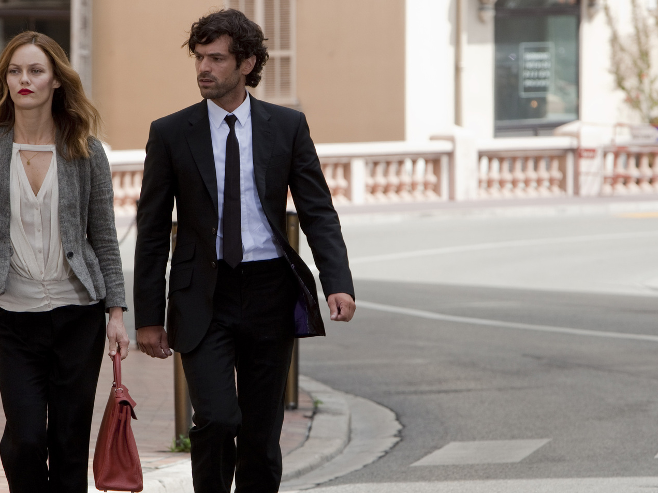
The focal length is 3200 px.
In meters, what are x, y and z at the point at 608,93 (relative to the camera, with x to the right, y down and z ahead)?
(5.24, -2.88, 60.13)

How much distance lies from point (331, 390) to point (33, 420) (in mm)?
11511

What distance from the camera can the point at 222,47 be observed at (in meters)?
10.1

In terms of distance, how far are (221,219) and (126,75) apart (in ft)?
155

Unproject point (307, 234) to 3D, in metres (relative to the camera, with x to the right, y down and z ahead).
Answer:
(-0.07, -0.04, 10.41)

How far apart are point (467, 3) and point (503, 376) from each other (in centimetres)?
3514

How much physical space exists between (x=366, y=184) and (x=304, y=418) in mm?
31646

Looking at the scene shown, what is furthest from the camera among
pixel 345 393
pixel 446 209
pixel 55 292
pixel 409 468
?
pixel 446 209

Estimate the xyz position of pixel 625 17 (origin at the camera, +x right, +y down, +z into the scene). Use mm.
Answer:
(5536, -4288, 59864)

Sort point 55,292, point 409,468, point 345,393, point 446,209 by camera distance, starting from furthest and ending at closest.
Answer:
point 446,209, point 345,393, point 409,468, point 55,292

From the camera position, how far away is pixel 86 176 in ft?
33.3

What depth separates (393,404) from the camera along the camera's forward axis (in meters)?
20.5

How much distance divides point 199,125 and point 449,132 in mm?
41673

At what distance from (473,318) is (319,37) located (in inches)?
1139

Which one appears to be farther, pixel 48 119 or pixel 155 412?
pixel 155 412

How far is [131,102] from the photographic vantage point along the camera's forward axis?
5750 cm

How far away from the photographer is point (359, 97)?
2227 inches

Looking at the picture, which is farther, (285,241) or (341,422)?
(341,422)

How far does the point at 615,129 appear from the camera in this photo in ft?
184

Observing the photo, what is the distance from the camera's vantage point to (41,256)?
9.94 meters

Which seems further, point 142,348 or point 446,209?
point 446,209

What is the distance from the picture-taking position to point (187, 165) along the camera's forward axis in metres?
10.2

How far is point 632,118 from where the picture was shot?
60.7 meters
